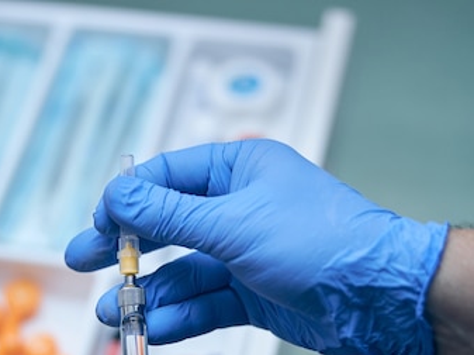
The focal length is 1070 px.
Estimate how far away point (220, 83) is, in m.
0.769
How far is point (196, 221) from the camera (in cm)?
54.2
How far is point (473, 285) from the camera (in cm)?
53.6
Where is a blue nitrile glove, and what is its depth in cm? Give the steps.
Position in the image: (270, 252)
Edge pixels: (96, 210), (425, 292)
Size in the image = √((425 - 96)² + (292 - 210)²) = 339 px
Actual size ≈ 17.3 cm
Depth = focal length · actual size / size in the image = 1070 · 17.3 / 339 = 54.6 cm
